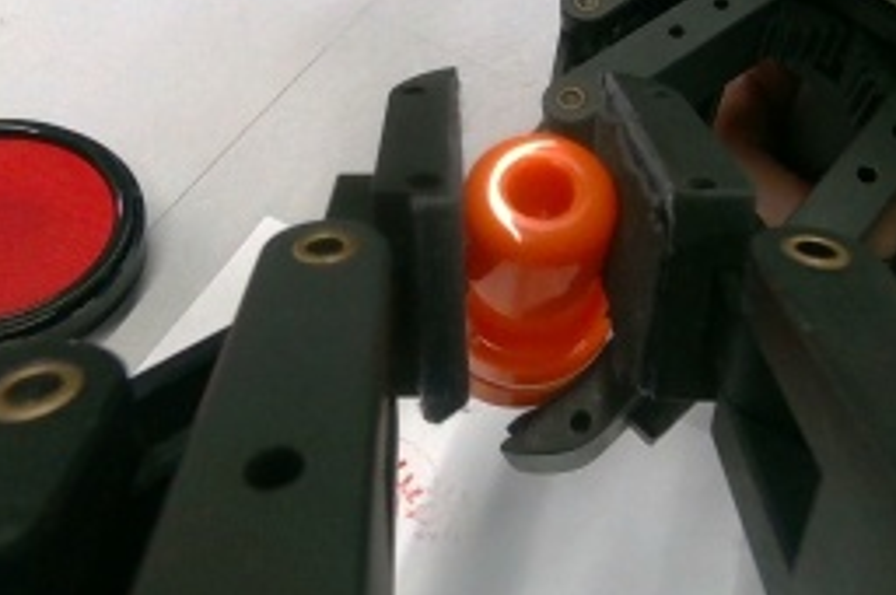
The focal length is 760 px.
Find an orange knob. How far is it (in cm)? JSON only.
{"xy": [540, 190], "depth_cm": 9.9}
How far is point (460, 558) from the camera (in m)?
0.17
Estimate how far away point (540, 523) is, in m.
0.17
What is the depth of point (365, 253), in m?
0.07
